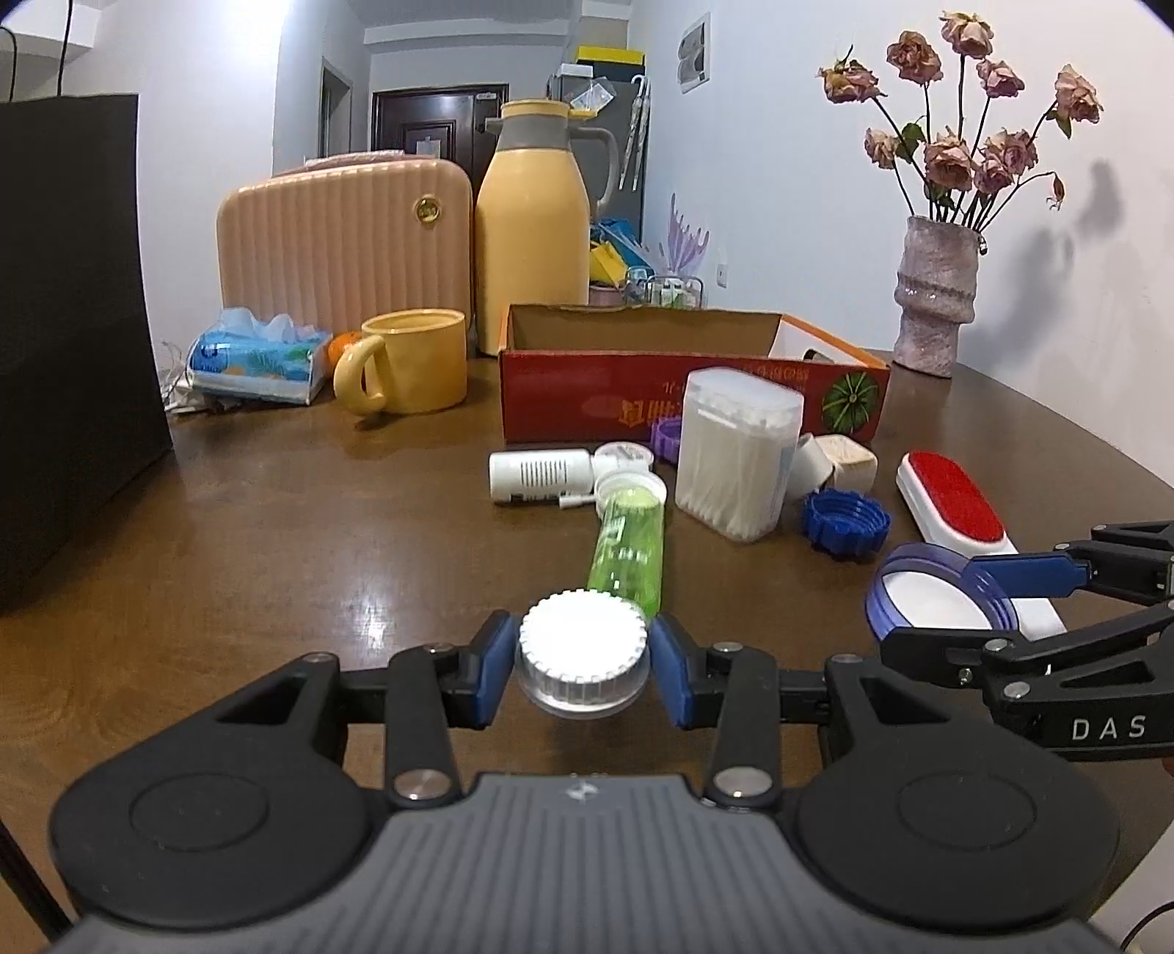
<question>After mirroring the image left-to-right, which would appear higher, the yellow mug at x=409, y=352 or the white ribbed bottle cap at x=585, y=641?
[A] the yellow mug
[B] the white ribbed bottle cap</question>
<answer>A</answer>
<question>Cutting a taut straight cable from the camera to each object, which object, the white ribbed bottle cap at x=585, y=641 or the yellow mug at x=409, y=352, gets the shorter cable?
[A] the yellow mug
[B] the white ribbed bottle cap</question>
<answer>B</answer>
<question>With equal real widths, which would appear wider in the image: the tall yellow thermos jug at x=532, y=203 or the white ribbed bottle cap at x=585, y=641?
[A] the tall yellow thermos jug
[B] the white ribbed bottle cap</question>
<answer>B</answer>
